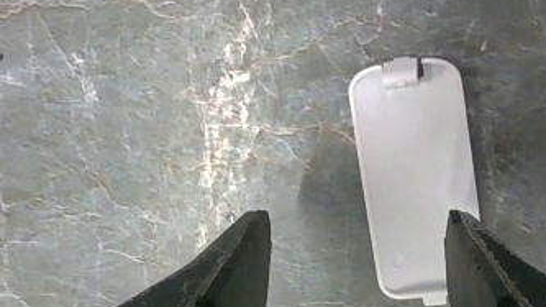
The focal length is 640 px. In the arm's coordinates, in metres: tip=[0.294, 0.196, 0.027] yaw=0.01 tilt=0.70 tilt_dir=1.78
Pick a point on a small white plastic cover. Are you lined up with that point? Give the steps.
Small white plastic cover: pixel (409, 100)
Going straight down, the gripper lands at: (365, 205)
Gap right in the image ~ 0.011 m
Gap up in the image ~ 0.027 m
Image right, in the arm's axes = (cos(yaw), sin(yaw)) = (cos(0.01), sin(0.01)) = (1.000, 0.010)
Image up, in the arm's axes = (-sin(yaw), cos(yaw)) = (-0.010, 1.000)
Move = gap right * image right + gap up * image up = 0.011 * (1.000, 0.010) + 0.027 * (-0.010, 1.000) = (0.011, 0.027) m
Goal = tip + move = (0.294, 0.196) + (0.011, 0.027) = (0.305, 0.223) m
Length of the move = sqrt(0.011**2 + 0.027**2) = 0.029 m
Lined up (within 0.02 m)? 0.029 >= 0.02, so no
